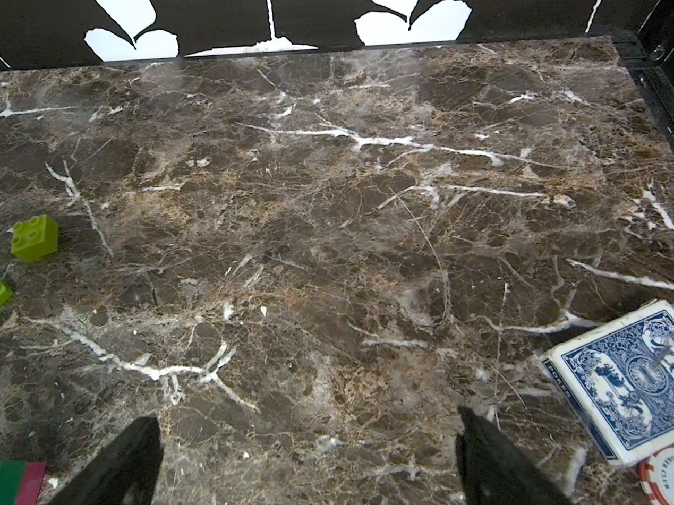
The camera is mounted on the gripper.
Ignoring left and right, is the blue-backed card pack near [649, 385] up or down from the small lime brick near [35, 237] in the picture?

down

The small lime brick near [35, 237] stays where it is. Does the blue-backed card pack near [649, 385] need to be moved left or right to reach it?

left

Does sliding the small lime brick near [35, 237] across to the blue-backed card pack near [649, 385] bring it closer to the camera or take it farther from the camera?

closer

